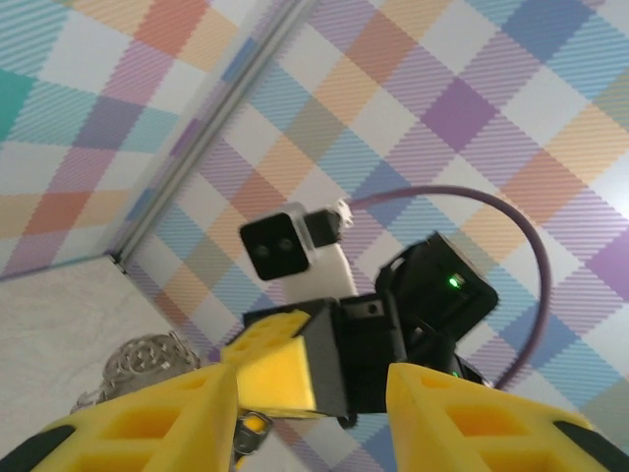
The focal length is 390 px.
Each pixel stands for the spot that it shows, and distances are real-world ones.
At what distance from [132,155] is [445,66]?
0.547 m

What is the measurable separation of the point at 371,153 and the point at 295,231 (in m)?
0.487

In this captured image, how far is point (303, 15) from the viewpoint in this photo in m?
0.675

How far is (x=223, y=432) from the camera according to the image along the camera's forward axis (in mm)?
80

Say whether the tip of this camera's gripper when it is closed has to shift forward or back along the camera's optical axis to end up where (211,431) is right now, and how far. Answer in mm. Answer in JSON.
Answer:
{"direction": "back", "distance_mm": 21}

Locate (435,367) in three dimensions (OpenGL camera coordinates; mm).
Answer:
(94, -96, -285)

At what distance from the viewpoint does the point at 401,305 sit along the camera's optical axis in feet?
0.931

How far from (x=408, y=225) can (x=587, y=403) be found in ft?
1.370

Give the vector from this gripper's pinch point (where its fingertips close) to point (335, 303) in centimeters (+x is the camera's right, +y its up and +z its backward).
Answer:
(1.5, -0.5, -14.0)

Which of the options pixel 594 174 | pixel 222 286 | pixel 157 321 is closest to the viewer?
pixel 594 174

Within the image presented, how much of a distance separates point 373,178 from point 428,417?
64.7cm

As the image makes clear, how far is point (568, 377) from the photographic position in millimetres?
640

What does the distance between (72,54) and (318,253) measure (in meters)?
0.404

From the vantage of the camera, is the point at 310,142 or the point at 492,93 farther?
the point at 310,142

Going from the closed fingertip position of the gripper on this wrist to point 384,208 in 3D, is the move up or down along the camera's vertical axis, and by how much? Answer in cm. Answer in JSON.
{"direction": "up", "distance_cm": 8.6}

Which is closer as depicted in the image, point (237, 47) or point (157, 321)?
point (237, 47)

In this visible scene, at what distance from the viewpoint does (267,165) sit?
0.748m

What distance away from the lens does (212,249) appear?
81.3 centimetres

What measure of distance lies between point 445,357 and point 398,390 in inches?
8.87

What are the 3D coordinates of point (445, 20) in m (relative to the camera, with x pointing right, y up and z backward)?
(0.220, 0.349, -0.615)

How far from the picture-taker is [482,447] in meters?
0.058

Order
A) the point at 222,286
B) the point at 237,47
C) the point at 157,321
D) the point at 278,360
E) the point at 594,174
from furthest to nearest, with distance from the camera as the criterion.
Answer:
the point at 222,286
the point at 157,321
the point at 237,47
the point at 594,174
the point at 278,360

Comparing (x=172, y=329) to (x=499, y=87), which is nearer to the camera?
(x=499, y=87)

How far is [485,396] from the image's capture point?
0.235 feet

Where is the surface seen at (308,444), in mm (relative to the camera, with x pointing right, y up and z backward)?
(-2, -434, -802)

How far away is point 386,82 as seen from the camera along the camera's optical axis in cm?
65.8

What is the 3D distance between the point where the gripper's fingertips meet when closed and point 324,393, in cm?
10.3
